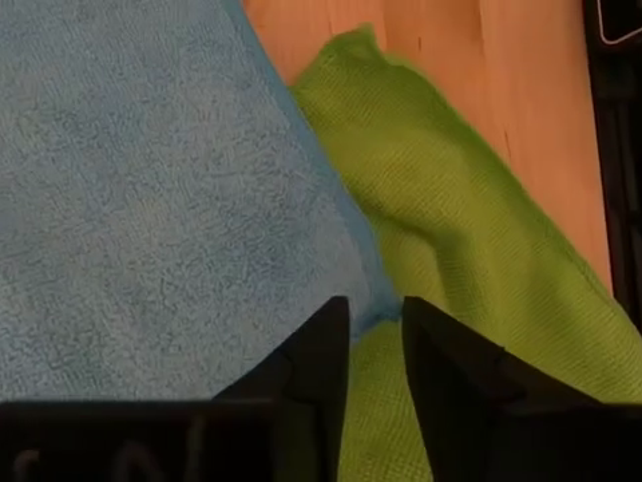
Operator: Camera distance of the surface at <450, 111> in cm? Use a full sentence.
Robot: The estimated depth of the surface at <450, 111> from the camera is 16.8cm.
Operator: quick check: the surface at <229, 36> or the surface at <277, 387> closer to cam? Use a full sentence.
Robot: In the comparison between the surface at <229, 36> and the surface at <277, 387>, the closer to the camera is the surface at <277, 387>.
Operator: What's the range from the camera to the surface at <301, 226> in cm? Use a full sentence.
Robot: The distance between the lens and the surface at <301, 226> is 15.4cm.
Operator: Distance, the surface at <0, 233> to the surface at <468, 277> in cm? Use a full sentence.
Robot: The 3D distance between the surface at <0, 233> and the surface at <468, 277> comes to 16.2cm.
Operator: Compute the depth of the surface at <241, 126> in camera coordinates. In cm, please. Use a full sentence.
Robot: The surface at <241, 126> lies at roughly 16.1cm from the camera.
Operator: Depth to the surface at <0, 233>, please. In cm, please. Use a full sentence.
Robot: Seen from the camera, the surface at <0, 233> lies at a depth of 14.3cm.
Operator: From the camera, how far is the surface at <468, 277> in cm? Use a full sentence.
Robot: The range from the camera to the surface at <468, 277> is 16.4cm.
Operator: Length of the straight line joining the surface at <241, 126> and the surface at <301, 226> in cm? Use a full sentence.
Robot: The Euclidean distance from the surface at <241, 126> to the surface at <301, 226> measures 4.4cm.
